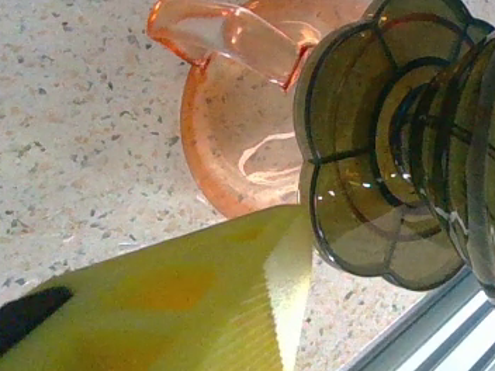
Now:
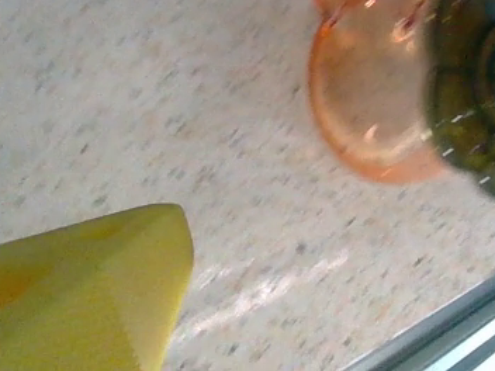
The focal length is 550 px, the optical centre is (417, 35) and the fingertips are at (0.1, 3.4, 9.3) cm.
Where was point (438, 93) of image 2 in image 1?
[315, 188]
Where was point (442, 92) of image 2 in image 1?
[321, 184]
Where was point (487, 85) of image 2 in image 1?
[389, 151]
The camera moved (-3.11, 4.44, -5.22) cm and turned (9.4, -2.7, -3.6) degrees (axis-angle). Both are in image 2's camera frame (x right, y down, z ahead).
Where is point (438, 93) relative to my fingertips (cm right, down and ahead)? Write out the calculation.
Match in image 1: (315, 188)
Lens distortion: small
Without the rotation = (315, 188) rotated by (-9.4, 2.7, 3.6) degrees = (323, 283)
Shift in y = 283 - 93 = 190 px
Pixels from centre = 283 - 35 = 248 px
Depth = (focal length × move down - pixels from centre × move ahead) / shift = (550 × 4.44 - 248 × (-5.22)) / 190 = (2442 - (-1294.56)) / 190 = 3736.56 / 190 = 19.7 cm
Right of the camera = (x - centre x) × depth / focal length = (438 - 417) × 19.7 / 550 = 0.8 cm
Down from the camera = (y - centre y) × depth / focal length = (93 - 35) × 19.7 / 550 = 2.1 cm
Offset = (right, down, depth) - fingertips = (0.8, 2.1, 19.7) - (0.1, 3.4, 9.3) = (0.7, -1.3, 10.4) cm
Between the fingers? no
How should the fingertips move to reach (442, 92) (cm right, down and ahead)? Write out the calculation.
Match in image 1: (321, 184)
Lens distortion: small
Without the rotation = (321, 184) rotated by (-9.4, 2.7, 3.6) degrees = (330, 279)
Shift in y = 279 - 92 = 187 px
Pixels from centre = 279 - 35 = 244 px
Depth = (focal length × move down - pixels from centre × move ahead) / shift = (550 × 4.44 - 244 × (-5.22)) / 187 = (2442 - (-1273.68)) / 187 = 3715.68 / 187 = 19.9 cm
Right of the camera = (x - centre x) × depth / focal length = (442 - 417) × 19.9 / 550 = 0.9 cm
Down from the camera = (y - centre y) × depth / focal length = (92 - 35) × 19.9 / 550 = 2.1 cm
Offset = (right, down, depth) - fingertips = (0.9, 2.1, 19.9) - (0.1, 3.4, 9.3) = (0.8, -1.3, 10.6) cm
Between the fingers? no
